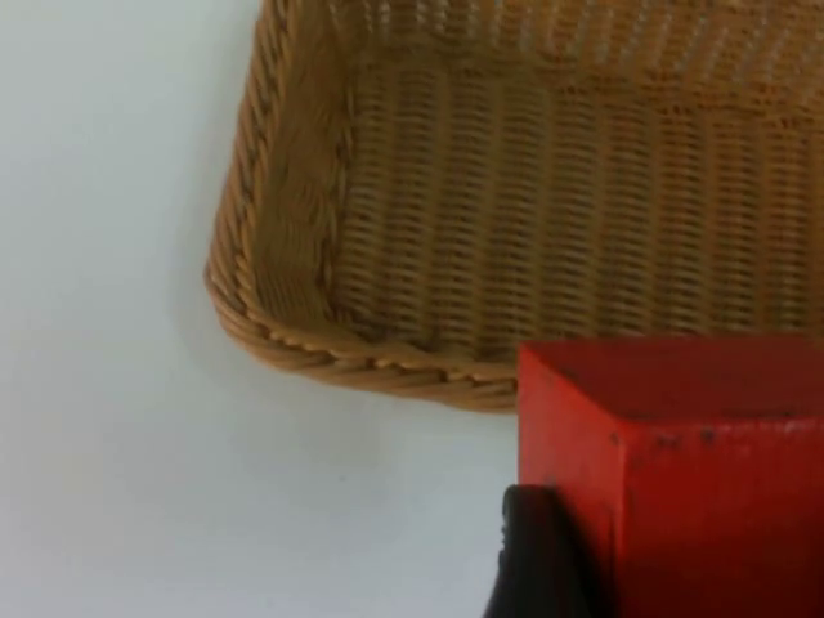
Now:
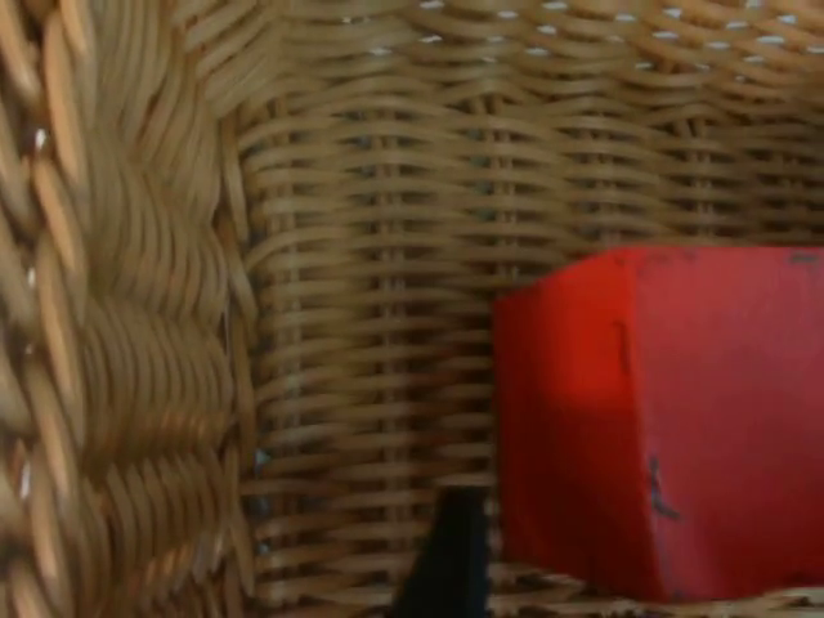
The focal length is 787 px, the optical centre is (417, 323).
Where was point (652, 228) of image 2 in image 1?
[544, 133]
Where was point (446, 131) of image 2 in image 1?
[447, 84]
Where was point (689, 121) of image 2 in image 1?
[572, 91]
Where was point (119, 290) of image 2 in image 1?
[302, 86]
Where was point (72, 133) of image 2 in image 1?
[296, 30]
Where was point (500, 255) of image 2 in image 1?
[466, 136]
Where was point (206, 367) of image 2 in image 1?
[329, 149]
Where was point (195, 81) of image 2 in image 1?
[340, 44]
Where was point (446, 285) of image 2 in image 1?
[438, 145]
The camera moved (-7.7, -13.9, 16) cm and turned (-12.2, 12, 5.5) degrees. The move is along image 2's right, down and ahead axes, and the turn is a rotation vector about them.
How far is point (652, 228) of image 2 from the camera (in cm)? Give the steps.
Match in image 1: (544, 133)
Lens distortion: small
Corrected for the turn = (544, 133) rotated by (12.2, -12, -5.5) degrees = (353, -59)
Parallax in x = 353 - 652 = -299 px
Pixels from centre = 353 - 417 = -64 px
Depth = (focal length · move right - pixels from centre · move ahead) / parallax = (787 · (-7.7) - (-64) · 16) / (-299) = (-6059.9 - (-1024)) / (-299) = -5035.9 / (-299) = 16.8 cm
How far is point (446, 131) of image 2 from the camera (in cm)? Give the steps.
Match in image 1: (447, 84)
Lens distortion: small
Corrected for the turn = (447, 84) rotated by (12.2, -12, -5.5) degrees = (241, -115)
Parallax in y = -115 - 131 = -246 px
Pixels from centre = -115 - 323 = -438 px
Depth = (focal length · move down - pixels from centre · move ahead) / parallax = (787 · (-13.9) - (-438) · 16) / (-246) = (-10939.3 - (-7008)) / (-246) = -3931.3 / (-246) = 16.0 cm
